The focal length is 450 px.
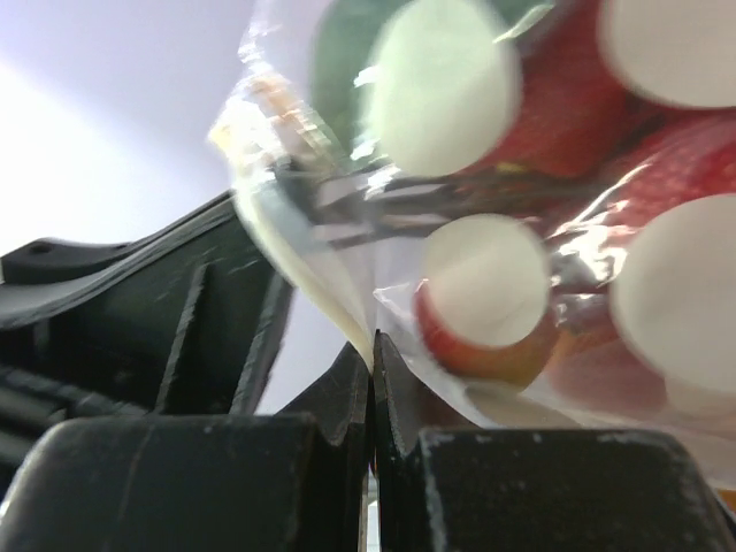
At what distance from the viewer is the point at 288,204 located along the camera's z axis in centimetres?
12.6

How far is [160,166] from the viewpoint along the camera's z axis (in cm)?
55.1

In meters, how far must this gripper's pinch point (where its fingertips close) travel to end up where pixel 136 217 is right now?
0.519

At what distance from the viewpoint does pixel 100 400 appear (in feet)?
0.434

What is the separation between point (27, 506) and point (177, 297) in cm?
9.8

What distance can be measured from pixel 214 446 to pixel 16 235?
682mm

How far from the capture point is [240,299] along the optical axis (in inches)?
4.86

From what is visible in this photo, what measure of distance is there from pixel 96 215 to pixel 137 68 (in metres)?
0.185

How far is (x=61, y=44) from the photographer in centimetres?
49.3

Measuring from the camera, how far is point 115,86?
0.517 m

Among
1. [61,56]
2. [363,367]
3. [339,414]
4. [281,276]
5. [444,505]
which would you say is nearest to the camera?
[444,505]

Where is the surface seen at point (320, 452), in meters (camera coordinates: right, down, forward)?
(-0.005, 0.015, 0.041)

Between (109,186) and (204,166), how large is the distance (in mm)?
123

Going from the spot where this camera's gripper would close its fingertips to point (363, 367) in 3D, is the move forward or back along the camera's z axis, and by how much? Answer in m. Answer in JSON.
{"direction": "back", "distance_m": 0.041}

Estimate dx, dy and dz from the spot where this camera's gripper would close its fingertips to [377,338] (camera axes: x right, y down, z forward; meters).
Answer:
(0.002, -0.002, -0.017)

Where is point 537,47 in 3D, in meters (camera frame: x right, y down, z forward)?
(0.041, -0.059, 0.113)

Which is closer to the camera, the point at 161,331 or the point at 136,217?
the point at 161,331

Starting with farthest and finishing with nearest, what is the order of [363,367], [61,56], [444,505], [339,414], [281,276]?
[61,56]
[281,276]
[363,367]
[339,414]
[444,505]

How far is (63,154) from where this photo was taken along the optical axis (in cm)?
53.4

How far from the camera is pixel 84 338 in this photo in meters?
0.126

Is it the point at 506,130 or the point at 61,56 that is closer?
the point at 506,130

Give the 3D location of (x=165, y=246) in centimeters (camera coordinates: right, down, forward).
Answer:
(-5.6, -1.0, 11.8)

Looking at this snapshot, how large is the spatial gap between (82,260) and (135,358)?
0.051 meters

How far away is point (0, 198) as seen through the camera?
540mm

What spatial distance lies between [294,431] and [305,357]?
620 mm

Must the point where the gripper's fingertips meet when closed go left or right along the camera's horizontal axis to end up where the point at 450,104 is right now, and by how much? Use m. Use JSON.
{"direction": "right", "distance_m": 0.021}

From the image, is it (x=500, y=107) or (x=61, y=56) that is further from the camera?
(x=61, y=56)
